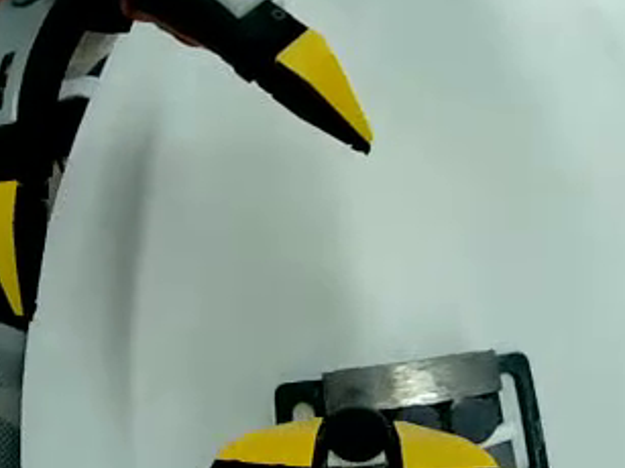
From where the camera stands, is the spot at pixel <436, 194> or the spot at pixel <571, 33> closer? spot at pixel <436, 194>
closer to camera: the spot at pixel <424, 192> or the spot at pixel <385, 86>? spot at pixel <424, 192>
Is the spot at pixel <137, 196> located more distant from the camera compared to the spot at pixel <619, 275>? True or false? True.
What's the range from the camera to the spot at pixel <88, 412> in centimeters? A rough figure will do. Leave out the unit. 23
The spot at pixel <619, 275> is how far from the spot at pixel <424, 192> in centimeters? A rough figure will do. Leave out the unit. 14
